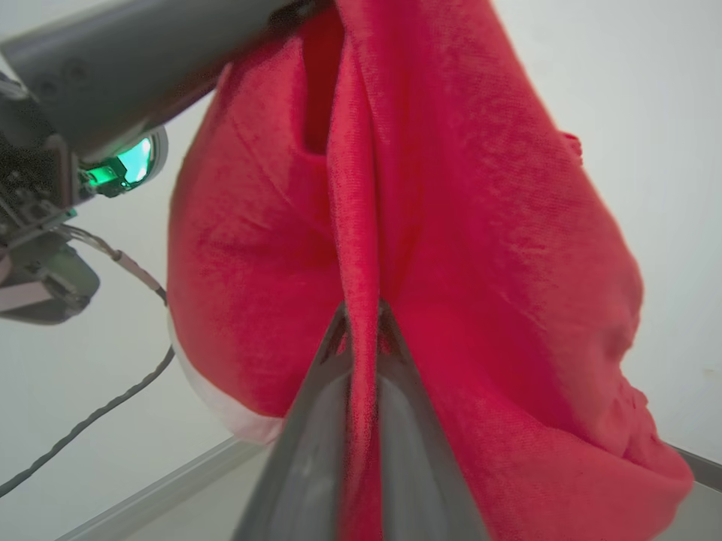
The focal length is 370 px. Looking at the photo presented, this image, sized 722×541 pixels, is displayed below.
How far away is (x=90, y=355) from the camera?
0.565 metres

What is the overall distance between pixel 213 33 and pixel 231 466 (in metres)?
0.821

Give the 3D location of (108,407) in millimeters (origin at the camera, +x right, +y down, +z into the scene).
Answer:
(-421, 228, 606)

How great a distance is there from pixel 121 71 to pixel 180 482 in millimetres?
791

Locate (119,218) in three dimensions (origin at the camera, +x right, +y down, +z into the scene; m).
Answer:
(-0.349, -0.075, 0.547)

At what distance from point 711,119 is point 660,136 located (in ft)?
0.178

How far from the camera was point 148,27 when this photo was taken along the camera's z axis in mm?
84

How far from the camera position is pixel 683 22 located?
402 millimetres

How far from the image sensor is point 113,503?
0.625 meters

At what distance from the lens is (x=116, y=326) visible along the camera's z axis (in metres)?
0.581

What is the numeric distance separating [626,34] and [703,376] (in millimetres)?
482

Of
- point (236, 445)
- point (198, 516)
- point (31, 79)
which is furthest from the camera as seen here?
point (236, 445)

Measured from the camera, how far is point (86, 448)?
59.5 cm

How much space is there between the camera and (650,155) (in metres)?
0.471

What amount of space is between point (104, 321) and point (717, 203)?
0.863 meters

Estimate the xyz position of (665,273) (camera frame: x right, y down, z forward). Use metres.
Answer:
(0.433, 0.002, 0.494)

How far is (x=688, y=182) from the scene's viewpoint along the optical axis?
445mm

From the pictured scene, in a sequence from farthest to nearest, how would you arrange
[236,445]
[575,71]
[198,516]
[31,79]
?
[236,445] → [198,516] → [575,71] → [31,79]

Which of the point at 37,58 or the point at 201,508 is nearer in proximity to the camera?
the point at 37,58

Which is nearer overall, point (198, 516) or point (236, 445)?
point (198, 516)

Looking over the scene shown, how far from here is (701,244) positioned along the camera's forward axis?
1.484 ft

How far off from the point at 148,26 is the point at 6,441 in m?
0.698
